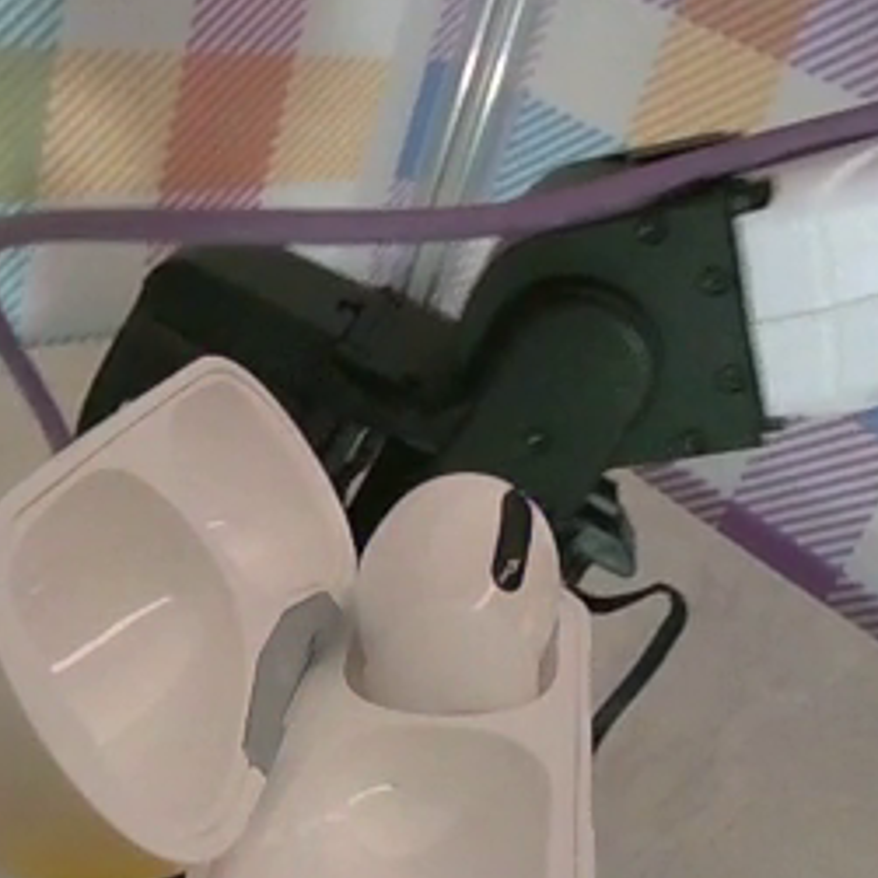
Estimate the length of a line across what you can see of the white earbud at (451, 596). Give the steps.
Actual size: about 1.5 cm
Opposite edges: (355, 596), (557, 596)
Apparent size = 557 - 355 = 202 px
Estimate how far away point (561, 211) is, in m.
0.29
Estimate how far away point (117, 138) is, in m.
0.79
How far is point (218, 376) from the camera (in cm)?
10.5
